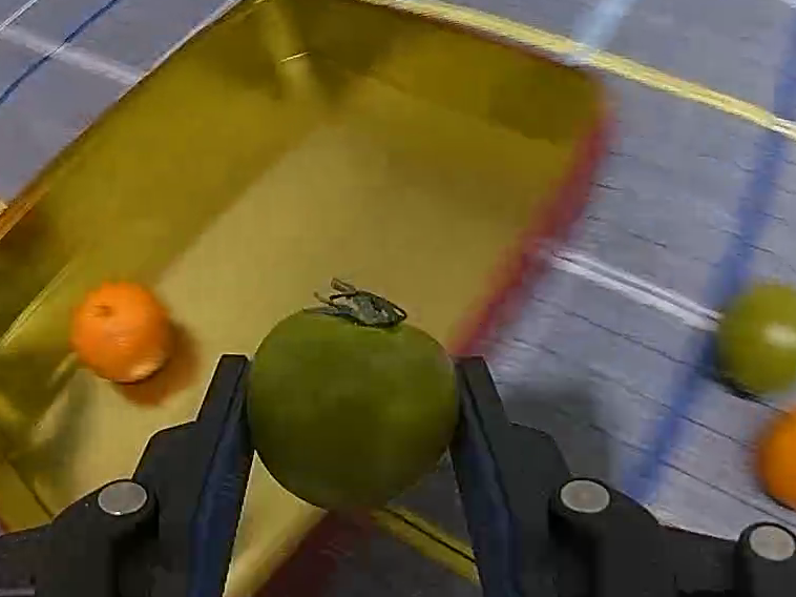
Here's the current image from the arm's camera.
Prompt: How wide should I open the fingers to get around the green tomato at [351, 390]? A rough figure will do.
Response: The span of the green tomato at [351, 390] from edge to edge is 35mm.

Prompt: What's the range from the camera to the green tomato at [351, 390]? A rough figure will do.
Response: The camera is separated from the green tomato at [351, 390] by 99mm.

